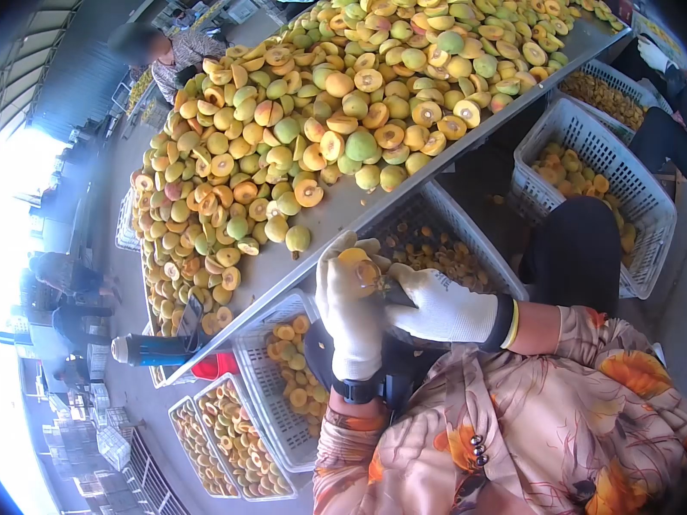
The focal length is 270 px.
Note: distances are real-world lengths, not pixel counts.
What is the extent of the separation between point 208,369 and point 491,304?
117.6cm

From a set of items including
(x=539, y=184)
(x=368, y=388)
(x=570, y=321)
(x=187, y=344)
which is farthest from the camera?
(x=187, y=344)

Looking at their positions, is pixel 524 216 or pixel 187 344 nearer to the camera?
pixel 187 344

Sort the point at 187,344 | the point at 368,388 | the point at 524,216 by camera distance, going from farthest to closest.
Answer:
the point at 524,216, the point at 187,344, the point at 368,388

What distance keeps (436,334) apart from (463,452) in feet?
0.443

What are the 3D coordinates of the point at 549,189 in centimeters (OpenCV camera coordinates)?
(51.4, -17.5, 49.8)

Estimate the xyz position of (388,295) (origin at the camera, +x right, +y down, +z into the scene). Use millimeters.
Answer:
(51, 42, 293)

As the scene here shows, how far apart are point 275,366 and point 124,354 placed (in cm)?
55.9

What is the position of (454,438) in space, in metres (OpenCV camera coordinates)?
(0.110, 0.177, 0.199)

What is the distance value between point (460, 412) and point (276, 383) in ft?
2.664

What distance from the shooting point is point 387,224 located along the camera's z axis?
0.935 metres

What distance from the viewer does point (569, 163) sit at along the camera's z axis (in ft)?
1.958

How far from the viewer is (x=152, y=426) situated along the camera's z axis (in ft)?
5.146

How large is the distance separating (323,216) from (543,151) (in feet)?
2.666

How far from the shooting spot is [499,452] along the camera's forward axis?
0.480 ft

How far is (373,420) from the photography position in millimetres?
301

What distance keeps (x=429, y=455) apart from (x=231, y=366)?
2.928 feet

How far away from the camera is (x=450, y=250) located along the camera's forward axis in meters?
0.807

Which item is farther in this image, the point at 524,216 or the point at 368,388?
the point at 524,216

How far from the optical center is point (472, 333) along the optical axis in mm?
258

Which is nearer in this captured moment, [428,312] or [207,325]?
[428,312]

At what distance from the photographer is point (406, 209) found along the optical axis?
92.3cm

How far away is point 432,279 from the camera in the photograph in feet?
0.924
